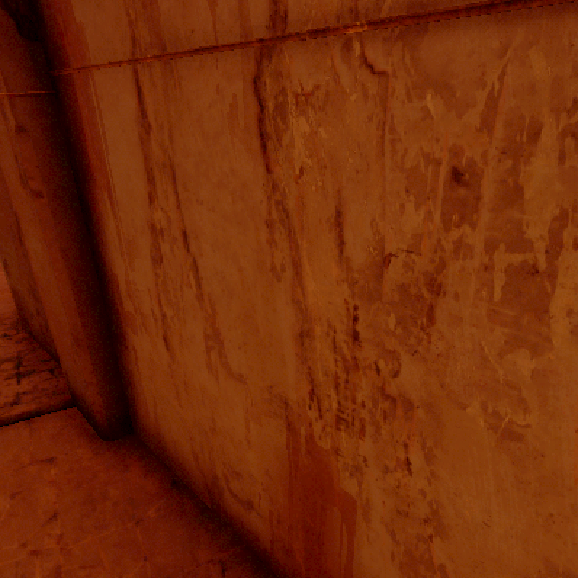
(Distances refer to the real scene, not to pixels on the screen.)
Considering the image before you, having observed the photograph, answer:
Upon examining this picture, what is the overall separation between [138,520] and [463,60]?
3.69m

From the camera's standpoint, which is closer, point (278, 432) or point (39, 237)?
point (278, 432)

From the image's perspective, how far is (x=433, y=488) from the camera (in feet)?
5.72

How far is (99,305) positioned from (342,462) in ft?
9.04

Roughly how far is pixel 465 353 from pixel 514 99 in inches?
28.4

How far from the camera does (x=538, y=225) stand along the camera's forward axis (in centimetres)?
126

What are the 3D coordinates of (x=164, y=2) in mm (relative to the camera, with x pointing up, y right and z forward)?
(1220, -542, 2198)

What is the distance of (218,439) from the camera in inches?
122

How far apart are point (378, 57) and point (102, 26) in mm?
1859

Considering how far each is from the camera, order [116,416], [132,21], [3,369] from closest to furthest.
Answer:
[132,21], [116,416], [3,369]

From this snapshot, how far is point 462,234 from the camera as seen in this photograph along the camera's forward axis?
55.8 inches

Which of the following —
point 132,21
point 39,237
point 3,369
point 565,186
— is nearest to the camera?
point 565,186

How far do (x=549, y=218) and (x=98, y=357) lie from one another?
12.6ft

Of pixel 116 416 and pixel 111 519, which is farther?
pixel 116 416

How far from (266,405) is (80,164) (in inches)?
89.7

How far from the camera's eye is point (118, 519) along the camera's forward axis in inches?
138

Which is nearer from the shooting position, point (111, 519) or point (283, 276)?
point (283, 276)

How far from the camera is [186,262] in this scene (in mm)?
2711

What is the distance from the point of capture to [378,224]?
64.4 inches

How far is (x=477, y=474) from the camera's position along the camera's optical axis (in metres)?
1.58

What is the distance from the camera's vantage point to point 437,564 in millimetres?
1830

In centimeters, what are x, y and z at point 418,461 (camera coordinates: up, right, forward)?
(-68, 51, 176)

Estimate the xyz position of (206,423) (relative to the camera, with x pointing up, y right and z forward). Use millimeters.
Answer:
(-955, -578, 3154)
